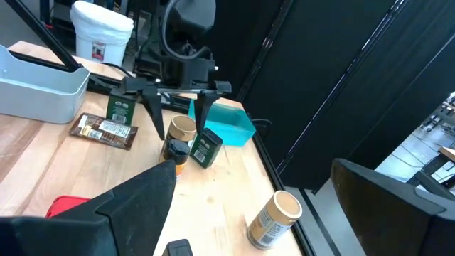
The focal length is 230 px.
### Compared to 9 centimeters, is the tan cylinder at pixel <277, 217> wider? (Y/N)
N

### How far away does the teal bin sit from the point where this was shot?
75.0 centimeters

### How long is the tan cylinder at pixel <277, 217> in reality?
12.2 centimeters

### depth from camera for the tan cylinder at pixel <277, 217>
39.3 centimeters

